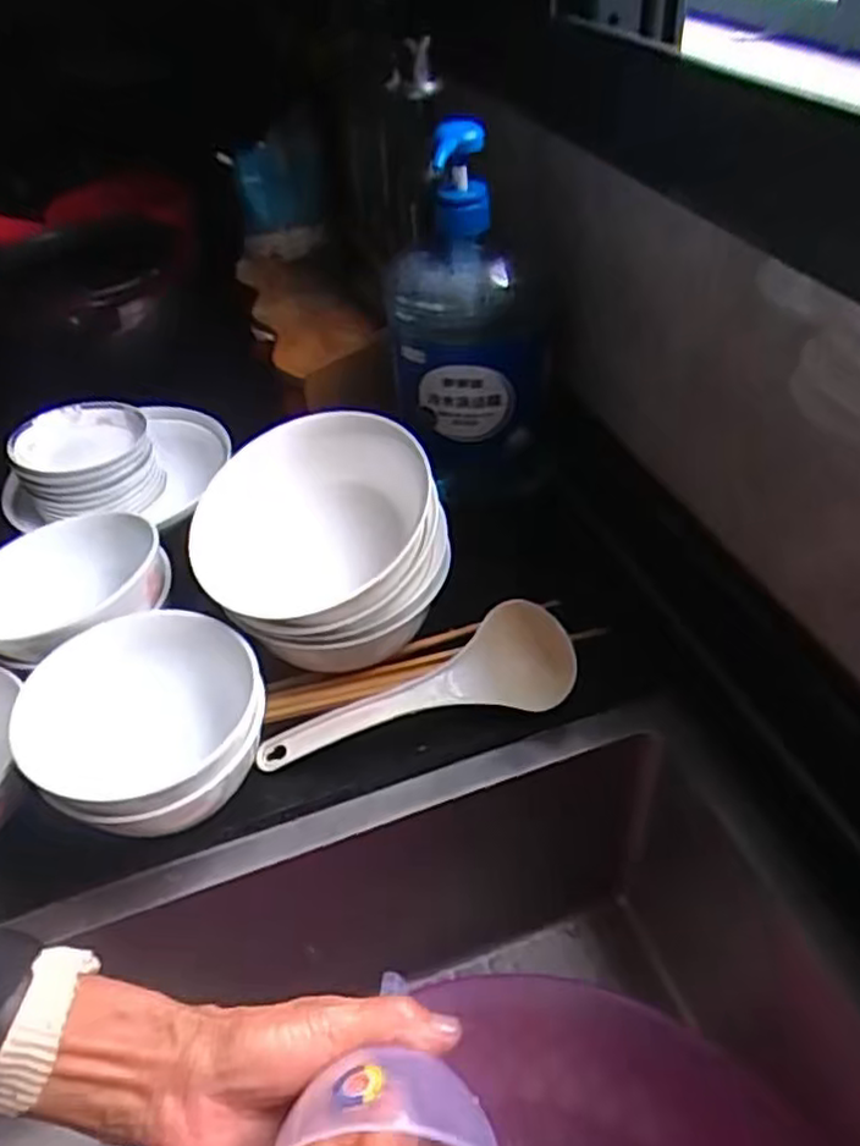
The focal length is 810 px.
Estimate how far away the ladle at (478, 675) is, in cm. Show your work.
Edge pixels: (263, 742), (578, 673)
Physical span ≈ 20.3 cm
Span in the image = √((578 − 263)² + (742 − 673)²) = 322 px
Distance = focal length × physical span ÷ span in the image = 810 × 20.3 ÷ 322 = 51.1 cm
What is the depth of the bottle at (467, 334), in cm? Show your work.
Edge pixels: (443, 120), (487, 501)
Physical span ≈ 27.9 cm
Span in the image = √((487 − 443)² + (501 − 120)²) = 384 px
Distance = focal length × physical span ÷ span in the image = 810 × 27.9 ÷ 384 = 58.9 cm
